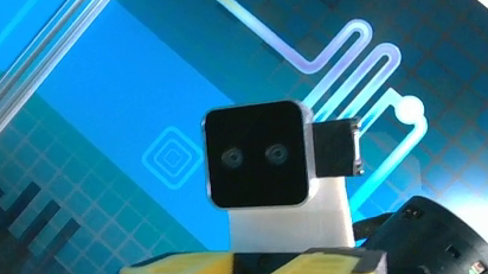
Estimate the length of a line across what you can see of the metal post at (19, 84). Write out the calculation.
Physical span ~ 4.9 cm
Opposite edges: (5, 72), (31, 94)
Span in pixels = sqrt((31 - 5)**2 + (94 - 72)**2) = 34 px
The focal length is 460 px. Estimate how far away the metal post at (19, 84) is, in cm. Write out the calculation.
Depth = focal length * physical span / span in pixels = 460 * 4.9 / 34 = 66.3 cm
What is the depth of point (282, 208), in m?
0.180
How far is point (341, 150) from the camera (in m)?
0.174
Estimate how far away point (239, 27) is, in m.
0.685
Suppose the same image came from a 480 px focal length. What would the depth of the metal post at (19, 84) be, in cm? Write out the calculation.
Depth = focal length * physical span / span in pixels = 480 * 4.9 / 34 = 69.2 cm
